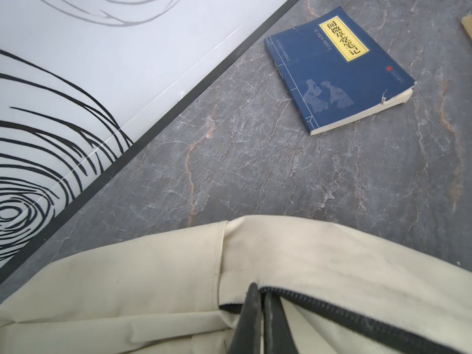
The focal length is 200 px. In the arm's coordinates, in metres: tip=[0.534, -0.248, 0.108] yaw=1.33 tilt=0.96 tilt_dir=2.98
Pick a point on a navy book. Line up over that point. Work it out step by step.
Navy book: pixel (339, 72)
Spot straight below the gripper: (274, 290)
Gap right in the image ≈ 0.095 m
Gap up in the image ≈ 0.243 m
Image right, in the arm's axes = (cos(yaw), sin(yaw)) = (cos(1.33), sin(1.33)) = (0.238, 0.971)
Image up, in the arm's axes = (-sin(yaw), cos(yaw)) = (-0.971, 0.238)
Move = gap right * image right + gap up * image up = 0.095 * (0.238, 0.971) + 0.243 * (-0.971, 0.238) = (-0.213, 0.150) m
New position = tip + move = (0.534, -0.248) + (-0.213, 0.150) = (0.321, -0.098) m
Distance to move = sqrt((-0.213)^2 + 0.150^2) = 0.261 m
Lined up to begin with (within 0.02 m)? 0.261 >= 0.02, so no
